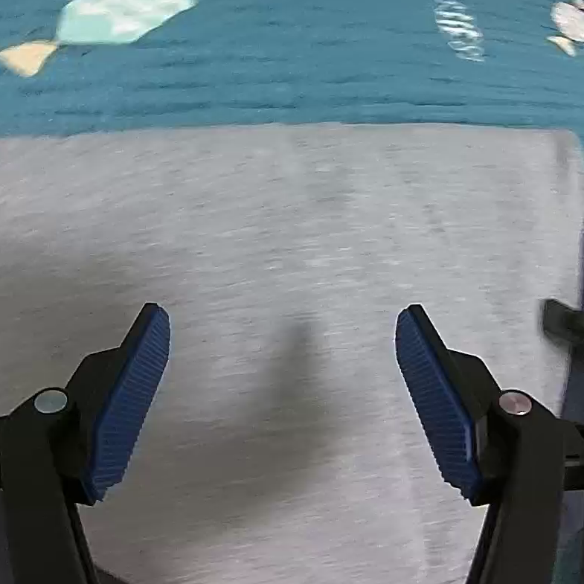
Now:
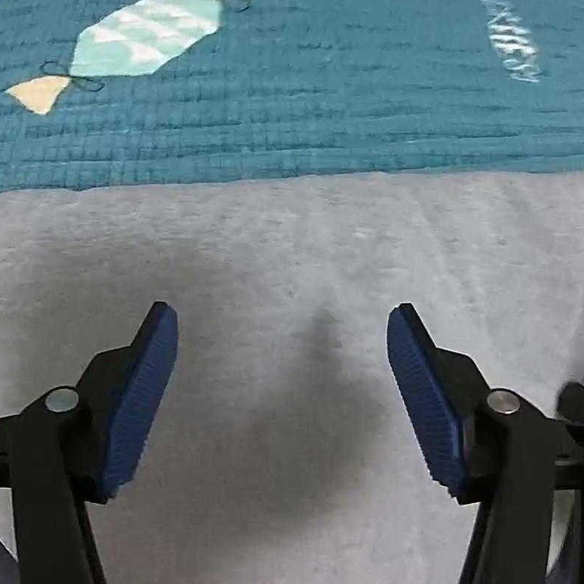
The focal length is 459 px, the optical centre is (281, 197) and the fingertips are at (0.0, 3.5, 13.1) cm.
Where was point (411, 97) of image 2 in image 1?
[366, 68]
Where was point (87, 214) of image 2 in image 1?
[78, 153]
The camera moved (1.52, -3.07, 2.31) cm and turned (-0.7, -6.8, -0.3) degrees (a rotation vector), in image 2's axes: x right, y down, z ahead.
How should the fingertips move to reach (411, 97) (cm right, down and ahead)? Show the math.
Same point in image 1: (366, 68)
Lens distortion: small
With the camera's turn undone = (366, 68) rotated by (0.7, 6.8, 0.3) degrees = (425, 59)
Disparity in y = 59 - 97 = -38 px
Pixels from centre = 59 - 197 = -138 px
Depth = (focal length * move down - pixels from centre * move ahead) / disparity = (459 * (-3.07) - (-138) * 2.31) / (-38) = (-1409.13 - (-318.78)) / (-38) = -1090.35 / (-38) = 28.7 cm
Right of the camera: about 8.5 cm
Down from the camera: about -6.6 cm
From the fingertips = (right, down, depth) - fingertips = (8.5, -6.6, 28.7) - (0.0, 3.5, 13.1) = (8.5, -10.1, 15.6) cm
Between the fingers? no
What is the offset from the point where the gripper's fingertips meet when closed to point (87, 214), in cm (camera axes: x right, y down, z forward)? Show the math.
Same point in image 1: (78, 153)
Lens distortion: large, but it has little effect on this depth
With the camera's turn undone = (78, 153) rotated by (0.7, 6.8, 0.3) degrees = (140, 148)
Disparity in y = 148 - 214 = -66 px
Pixels from centre = 148 - 197 = -49 px
Depth = (focal length * move down - pixels from centre * move ahead) / disparity = (459 * (-3.07) - (-49) * 2.31) / (-66) = (-1409.13 - (-113.19)) / (-66) = -1295.94 / (-66) = 19.6 cm
Right of the camera: about -8.9 cm
Down from the camera: about 0.8 cm
From the fingertips = (right, down, depth) - fingertips = (-8.9, 0.8, 19.6) - (0.0, 3.5, 13.1) = (-8.9, -2.7, 6.5) cm
Between the fingers? no
